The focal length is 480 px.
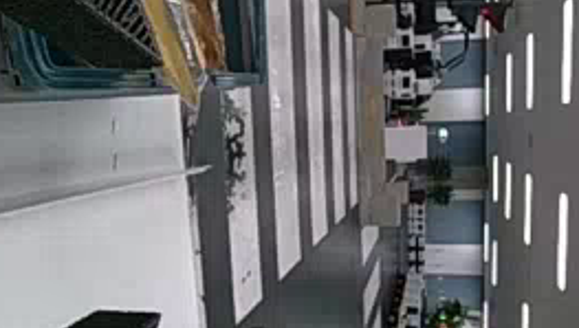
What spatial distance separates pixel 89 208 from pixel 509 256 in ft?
33.809

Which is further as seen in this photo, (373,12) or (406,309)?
(406,309)

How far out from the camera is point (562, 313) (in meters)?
5.671

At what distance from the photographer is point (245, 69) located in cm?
46.7

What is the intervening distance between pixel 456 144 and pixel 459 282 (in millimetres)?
3939

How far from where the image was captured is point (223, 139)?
8.227 feet

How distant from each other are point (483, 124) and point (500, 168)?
2089 mm

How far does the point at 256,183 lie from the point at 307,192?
1.146 m

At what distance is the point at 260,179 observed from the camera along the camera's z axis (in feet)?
9.822

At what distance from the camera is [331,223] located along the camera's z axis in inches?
191.59

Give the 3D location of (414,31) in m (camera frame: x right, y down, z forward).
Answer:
(2.459, -2.577, 9.286)

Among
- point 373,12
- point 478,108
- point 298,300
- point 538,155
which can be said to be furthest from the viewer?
point 478,108

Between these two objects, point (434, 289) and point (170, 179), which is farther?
point (434, 289)

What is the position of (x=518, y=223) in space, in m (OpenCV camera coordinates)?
(4.354, 1.132, 8.689)

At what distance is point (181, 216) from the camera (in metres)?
0.629

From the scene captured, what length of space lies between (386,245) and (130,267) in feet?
32.076

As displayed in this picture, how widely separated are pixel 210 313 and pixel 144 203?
6.232 feet

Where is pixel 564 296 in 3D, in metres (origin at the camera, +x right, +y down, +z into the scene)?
(3.452, 1.660, 5.620)

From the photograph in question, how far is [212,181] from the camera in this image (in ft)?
7.778

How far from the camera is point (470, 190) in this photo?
12974 millimetres

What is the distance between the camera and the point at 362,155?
22.097 ft

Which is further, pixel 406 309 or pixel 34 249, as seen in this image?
pixel 406 309

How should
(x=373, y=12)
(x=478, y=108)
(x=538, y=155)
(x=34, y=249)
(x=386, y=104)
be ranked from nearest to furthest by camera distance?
1. (x=34, y=249)
2. (x=373, y=12)
3. (x=538, y=155)
4. (x=386, y=104)
5. (x=478, y=108)
